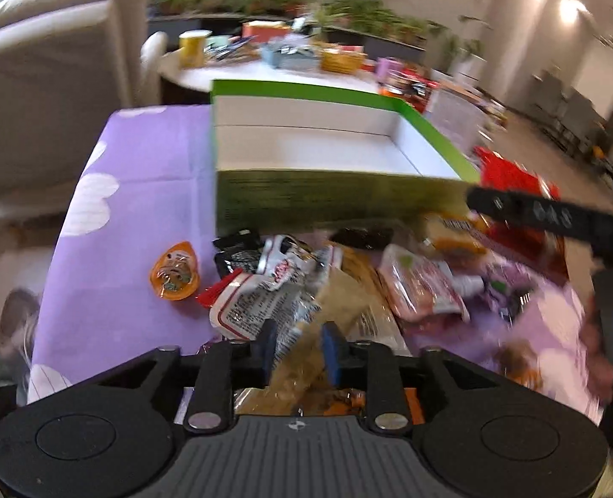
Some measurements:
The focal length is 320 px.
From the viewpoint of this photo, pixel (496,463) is 4.1 cm away.
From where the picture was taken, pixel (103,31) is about 32.8 cm away.
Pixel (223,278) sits 22.4 cm from the camera.
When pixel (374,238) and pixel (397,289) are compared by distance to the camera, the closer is pixel (397,289).
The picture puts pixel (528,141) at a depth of 282.3 cm.
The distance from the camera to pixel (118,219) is 25.0 cm.
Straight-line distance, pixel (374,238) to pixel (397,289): 6.7 cm.
